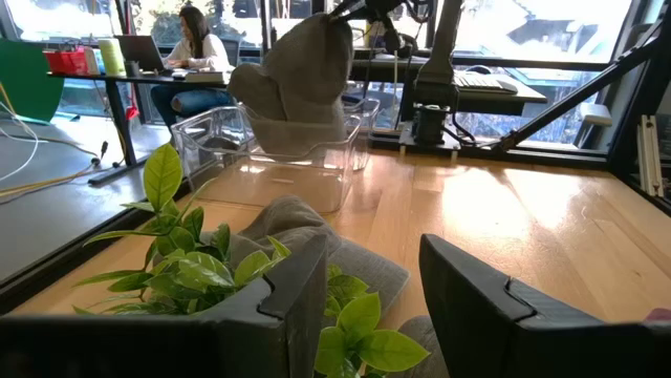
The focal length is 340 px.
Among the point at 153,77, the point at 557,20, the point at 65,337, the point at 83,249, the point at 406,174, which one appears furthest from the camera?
the point at 557,20

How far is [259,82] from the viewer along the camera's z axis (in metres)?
0.57

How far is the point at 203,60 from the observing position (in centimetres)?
274.3

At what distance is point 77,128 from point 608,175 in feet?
15.56

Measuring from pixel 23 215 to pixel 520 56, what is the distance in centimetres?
404.8

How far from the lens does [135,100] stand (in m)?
3.75

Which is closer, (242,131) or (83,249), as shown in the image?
(83,249)

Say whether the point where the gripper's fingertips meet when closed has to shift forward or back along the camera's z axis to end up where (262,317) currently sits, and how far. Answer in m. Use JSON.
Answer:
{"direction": "back", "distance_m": 0.052}

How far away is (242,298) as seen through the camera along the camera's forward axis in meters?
0.07

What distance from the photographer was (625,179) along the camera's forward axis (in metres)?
0.63

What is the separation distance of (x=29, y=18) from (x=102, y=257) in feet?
16.80

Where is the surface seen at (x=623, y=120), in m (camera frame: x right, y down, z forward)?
(0.537, -0.136, 0.634)

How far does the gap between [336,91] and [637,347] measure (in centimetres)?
56.8

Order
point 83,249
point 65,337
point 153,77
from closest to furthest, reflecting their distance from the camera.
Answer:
point 65,337, point 83,249, point 153,77

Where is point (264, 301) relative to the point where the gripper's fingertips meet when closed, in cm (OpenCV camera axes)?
(-2.4, 0.1, -4.6)

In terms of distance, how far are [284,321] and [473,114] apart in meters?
1.14

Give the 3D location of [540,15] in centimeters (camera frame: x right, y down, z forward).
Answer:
(175.0, -153.3, 291.3)

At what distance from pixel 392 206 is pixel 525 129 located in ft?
1.19

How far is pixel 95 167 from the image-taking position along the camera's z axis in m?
2.91

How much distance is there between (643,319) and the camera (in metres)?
0.31

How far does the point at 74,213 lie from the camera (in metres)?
2.20

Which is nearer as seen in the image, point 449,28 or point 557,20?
point 449,28

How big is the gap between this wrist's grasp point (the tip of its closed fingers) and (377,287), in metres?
0.21

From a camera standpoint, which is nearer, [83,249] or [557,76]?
[83,249]

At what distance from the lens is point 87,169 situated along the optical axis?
283.5 cm

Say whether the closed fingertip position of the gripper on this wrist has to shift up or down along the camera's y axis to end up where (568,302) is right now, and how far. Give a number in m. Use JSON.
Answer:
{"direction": "down", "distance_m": 0.089}

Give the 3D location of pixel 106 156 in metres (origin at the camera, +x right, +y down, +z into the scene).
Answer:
(-2.134, -0.323, 3.092)
